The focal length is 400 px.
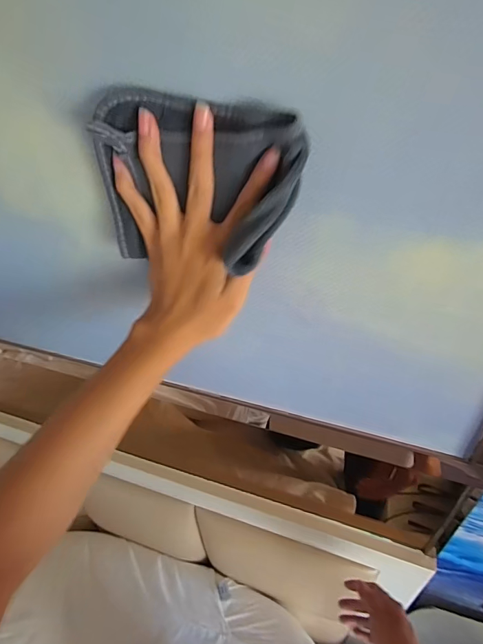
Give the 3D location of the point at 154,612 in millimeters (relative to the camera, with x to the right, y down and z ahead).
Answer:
(-160, 535, 740)

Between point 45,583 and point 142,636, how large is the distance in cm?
20.6

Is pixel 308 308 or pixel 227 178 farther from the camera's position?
pixel 308 308

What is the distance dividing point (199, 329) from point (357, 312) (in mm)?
129

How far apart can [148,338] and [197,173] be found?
13.5 centimetres

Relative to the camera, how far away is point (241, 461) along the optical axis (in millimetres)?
1037

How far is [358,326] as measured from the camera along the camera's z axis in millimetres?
337

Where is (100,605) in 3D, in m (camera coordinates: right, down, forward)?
(-0.262, 0.528, 0.750)

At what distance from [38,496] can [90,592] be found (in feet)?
1.975

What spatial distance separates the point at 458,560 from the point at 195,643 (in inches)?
19.75

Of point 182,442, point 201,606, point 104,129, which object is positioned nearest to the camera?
point 104,129

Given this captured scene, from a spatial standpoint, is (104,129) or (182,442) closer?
(104,129)

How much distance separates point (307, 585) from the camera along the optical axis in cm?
74.5

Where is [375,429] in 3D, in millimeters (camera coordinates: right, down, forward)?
(138, 111, 414)

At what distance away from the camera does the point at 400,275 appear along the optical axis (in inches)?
11.54

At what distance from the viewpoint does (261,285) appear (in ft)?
1.116

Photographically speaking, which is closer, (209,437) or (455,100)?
(455,100)

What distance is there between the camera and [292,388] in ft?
1.363

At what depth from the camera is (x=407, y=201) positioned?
26.6cm

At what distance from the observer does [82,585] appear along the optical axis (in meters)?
0.761

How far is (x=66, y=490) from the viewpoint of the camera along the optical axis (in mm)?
320

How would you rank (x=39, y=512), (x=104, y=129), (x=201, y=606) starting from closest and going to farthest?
(x=104, y=129)
(x=39, y=512)
(x=201, y=606)

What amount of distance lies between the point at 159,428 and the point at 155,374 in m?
0.762
